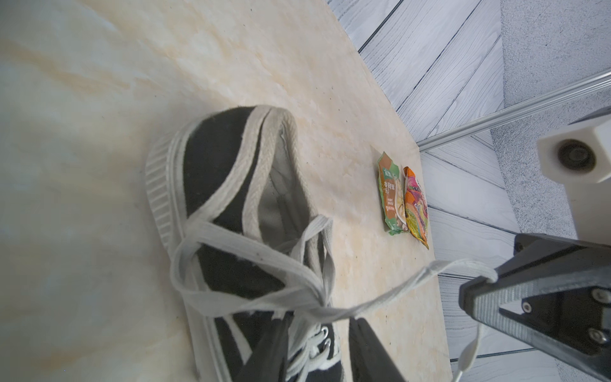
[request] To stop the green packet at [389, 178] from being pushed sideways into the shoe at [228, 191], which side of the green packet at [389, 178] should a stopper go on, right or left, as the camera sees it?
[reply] left
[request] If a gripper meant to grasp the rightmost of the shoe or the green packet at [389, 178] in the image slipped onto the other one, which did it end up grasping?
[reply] the shoe
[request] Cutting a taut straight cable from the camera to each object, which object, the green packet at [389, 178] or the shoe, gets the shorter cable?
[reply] the shoe
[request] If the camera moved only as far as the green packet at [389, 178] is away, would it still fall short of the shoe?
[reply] no
